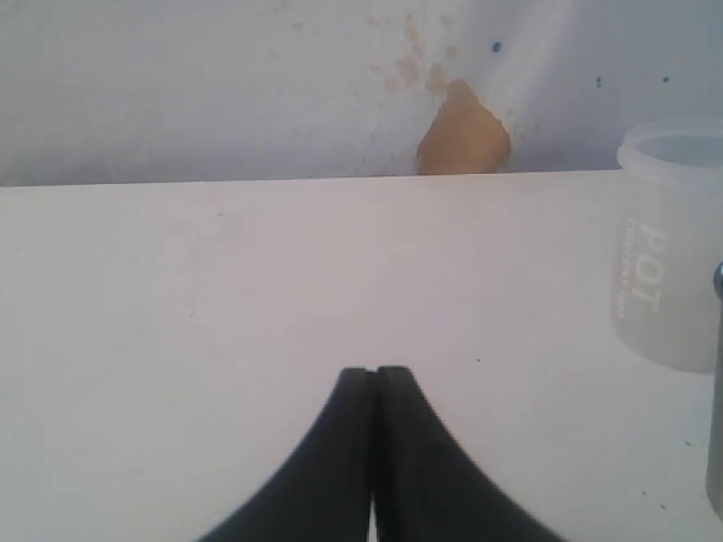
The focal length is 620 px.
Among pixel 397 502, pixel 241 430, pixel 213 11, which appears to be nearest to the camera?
pixel 397 502

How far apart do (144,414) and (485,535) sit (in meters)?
0.369

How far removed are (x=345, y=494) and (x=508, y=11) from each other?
0.641 meters

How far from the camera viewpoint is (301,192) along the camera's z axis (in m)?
0.683

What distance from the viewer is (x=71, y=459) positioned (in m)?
0.371

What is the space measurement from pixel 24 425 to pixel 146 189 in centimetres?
36.2

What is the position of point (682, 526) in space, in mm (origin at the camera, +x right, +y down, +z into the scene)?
(157, 125, 313)

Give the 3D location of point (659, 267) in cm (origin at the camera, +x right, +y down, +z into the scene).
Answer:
(18.4, -0.2, 38.5)

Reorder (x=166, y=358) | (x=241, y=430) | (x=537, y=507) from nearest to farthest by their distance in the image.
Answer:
(x=537, y=507) < (x=241, y=430) < (x=166, y=358)

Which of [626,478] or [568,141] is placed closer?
[626,478]

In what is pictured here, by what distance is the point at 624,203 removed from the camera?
0.396 m

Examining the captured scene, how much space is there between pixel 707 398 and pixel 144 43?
1.972 feet

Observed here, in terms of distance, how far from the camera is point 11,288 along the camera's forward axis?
1.750ft

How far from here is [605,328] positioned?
453 millimetres

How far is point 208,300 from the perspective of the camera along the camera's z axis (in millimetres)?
503

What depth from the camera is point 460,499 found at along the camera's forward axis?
74mm

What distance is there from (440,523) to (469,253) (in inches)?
19.45

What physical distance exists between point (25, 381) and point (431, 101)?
47.1 centimetres

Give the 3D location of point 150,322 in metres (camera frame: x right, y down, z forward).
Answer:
(-0.162, 0.039, 0.481)

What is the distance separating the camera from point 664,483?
336 mm

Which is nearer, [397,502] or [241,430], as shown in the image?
[397,502]

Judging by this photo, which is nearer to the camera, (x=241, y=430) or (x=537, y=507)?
(x=537, y=507)

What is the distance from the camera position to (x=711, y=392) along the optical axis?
15.48 inches
